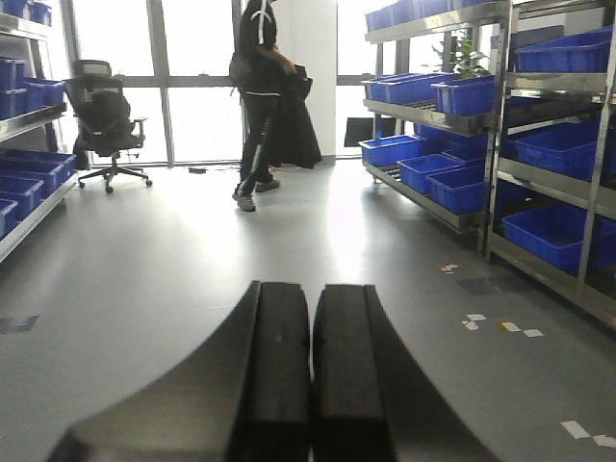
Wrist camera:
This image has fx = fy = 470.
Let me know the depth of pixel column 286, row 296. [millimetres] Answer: About 105 mm.
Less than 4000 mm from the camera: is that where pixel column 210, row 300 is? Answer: Yes.
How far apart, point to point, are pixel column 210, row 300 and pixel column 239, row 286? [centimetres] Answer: About 18.6 cm.
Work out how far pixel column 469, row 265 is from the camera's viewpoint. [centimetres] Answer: About 241.8 cm.
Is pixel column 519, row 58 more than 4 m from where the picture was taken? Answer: No.
